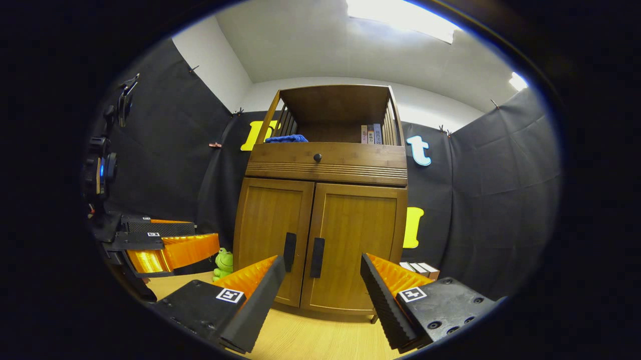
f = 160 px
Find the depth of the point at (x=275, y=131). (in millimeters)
Somewhere near 779 mm.
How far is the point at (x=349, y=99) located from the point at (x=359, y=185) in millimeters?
The distance is about 605 mm.
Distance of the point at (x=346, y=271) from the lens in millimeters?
Its depth is about 402 mm.
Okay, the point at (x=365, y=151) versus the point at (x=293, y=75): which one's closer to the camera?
The point at (x=365, y=151) is closer to the camera.
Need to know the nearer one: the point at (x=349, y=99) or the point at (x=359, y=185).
It looks like the point at (x=359, y=185) is nearer.
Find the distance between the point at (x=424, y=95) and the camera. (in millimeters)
Maybe 1637 mm.
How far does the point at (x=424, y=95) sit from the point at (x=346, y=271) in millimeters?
Best guess: 2573 mm.
